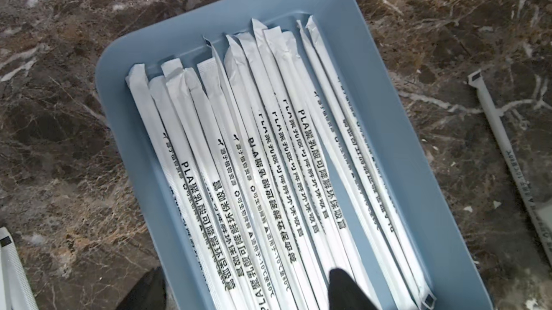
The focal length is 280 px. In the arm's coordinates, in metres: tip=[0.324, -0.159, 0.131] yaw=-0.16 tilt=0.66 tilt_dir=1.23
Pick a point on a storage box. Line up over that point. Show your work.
Storage box: pixel (388, 104)
Spot straight below the gripper: (219, 225)
Gap right in the image ≈ 0.122 m
Gap up in the image ≈ 0.080 m
Image right, in the arm's axes = (cos(yaw), sin(yaw)) = (cos(-0.16), sin(-0.16)) = (0.987, -0.159)
Image up, in the arm's axes = (-sin(yaw), cos(yaw)) = (0.159, 0.987)
Move = gap right * image right + gap up * image up = 0.122 * (0.987, -0.159) + 0.080 * (0.159, 0.987) = (0.133, 0.060) m
Goal = tip + move = (0.324, -0.159) + (0.133, 0.060) = (0.457, -0.099) m
Distance to move = sqrt(0.133^2 + 0.060^2) = 0.146 m
Lined up already (within 0.02 m)? 0.146 >= 0.02, so no
